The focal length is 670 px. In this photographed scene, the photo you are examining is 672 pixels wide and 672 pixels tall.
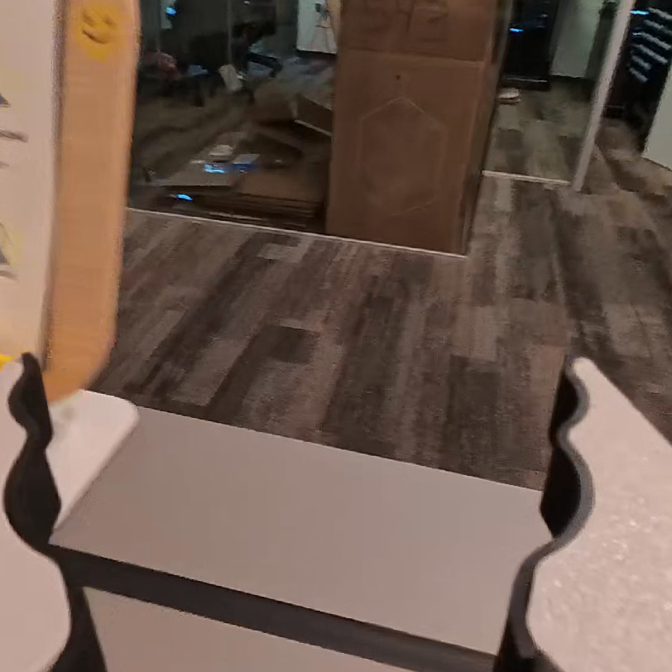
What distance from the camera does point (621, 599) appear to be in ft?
0.244

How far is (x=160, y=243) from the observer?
2.679 m

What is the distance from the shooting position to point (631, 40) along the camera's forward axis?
5167 millimetres

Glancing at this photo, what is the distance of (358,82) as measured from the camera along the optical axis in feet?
8.419

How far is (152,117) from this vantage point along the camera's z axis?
14.635 feet

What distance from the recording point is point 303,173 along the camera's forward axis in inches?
123.46
